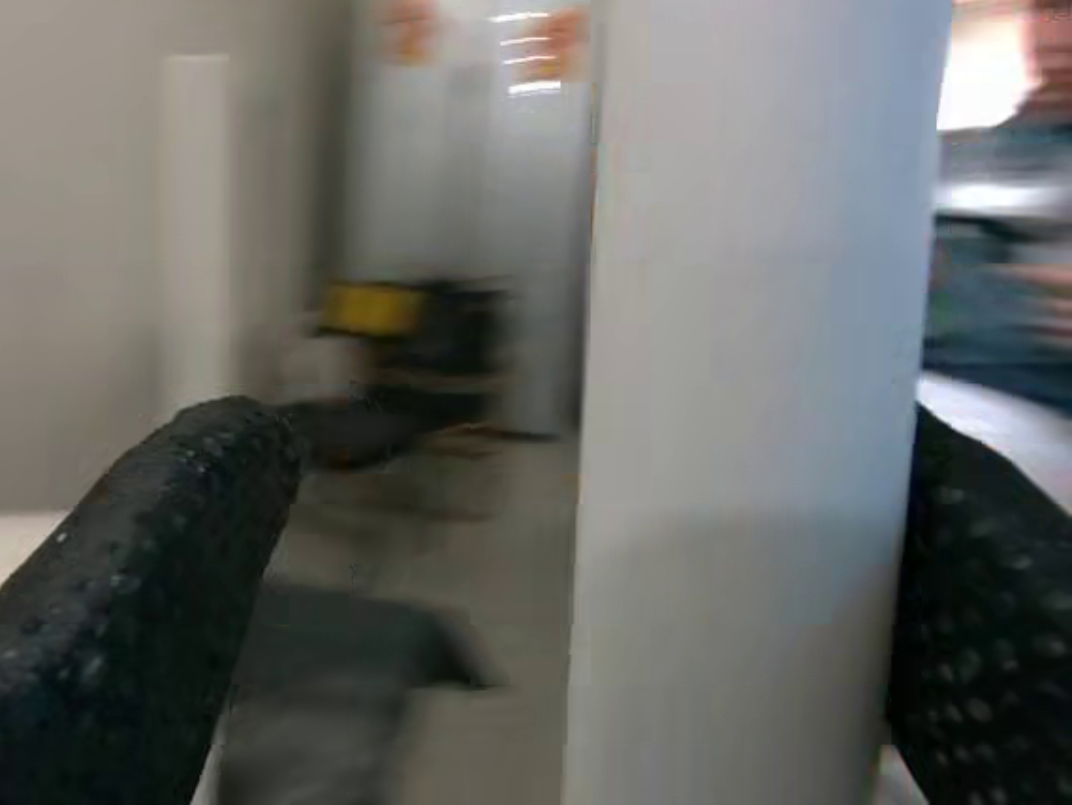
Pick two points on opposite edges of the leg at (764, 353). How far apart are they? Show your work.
Real size: about 3.0 cm
Edges: (587, 345), (918, 360)
Size in pixels = sqrt((918 - 587)^2 + (360 - 345)^2) = 331 px
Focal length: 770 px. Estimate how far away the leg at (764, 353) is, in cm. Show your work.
Distance = focal length * real size / size in pixels = 770 * 3.0 / 331 = 7.0 cm
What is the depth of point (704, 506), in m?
0.068
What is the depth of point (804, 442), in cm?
6.7
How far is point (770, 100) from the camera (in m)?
0.063
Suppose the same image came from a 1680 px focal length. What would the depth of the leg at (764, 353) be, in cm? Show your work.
Distance = focal length * real size / size in pixels = 1680 * 3.0 / 331 = 15.2 cm
